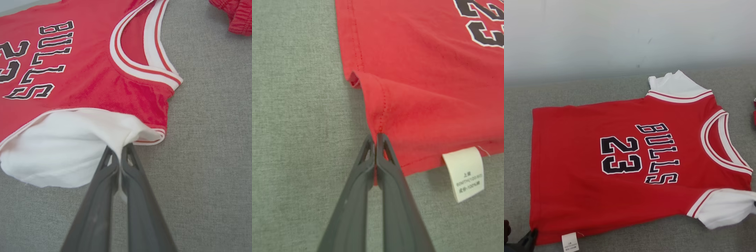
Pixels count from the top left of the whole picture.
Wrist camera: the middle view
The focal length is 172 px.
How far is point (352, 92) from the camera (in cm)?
13.5
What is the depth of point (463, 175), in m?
0.112
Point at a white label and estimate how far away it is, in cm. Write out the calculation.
Position in the image: (464, 173)
Edges: (460, 150), (473, 195)
Span in pixels = sqrt((473 - 460)^2 + (195 - 150)^2) = 47 px
Physical span: about 3.1 cm
Distance from the camera = focal length * physical span / span in pixels = 172 * 3.1 / 47 = 11.3 cm
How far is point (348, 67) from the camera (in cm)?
14.0
